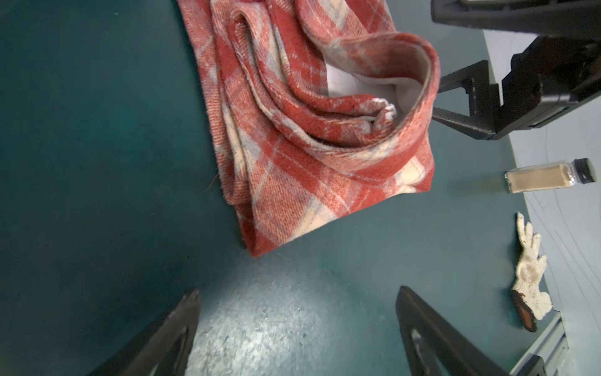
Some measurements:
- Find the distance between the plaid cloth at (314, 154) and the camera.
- 0.14 m
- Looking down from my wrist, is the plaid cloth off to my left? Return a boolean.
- False
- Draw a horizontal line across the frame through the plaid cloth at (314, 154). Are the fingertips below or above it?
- Below
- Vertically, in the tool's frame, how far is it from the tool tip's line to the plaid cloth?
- 0.04 m up
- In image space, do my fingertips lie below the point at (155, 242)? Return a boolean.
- True
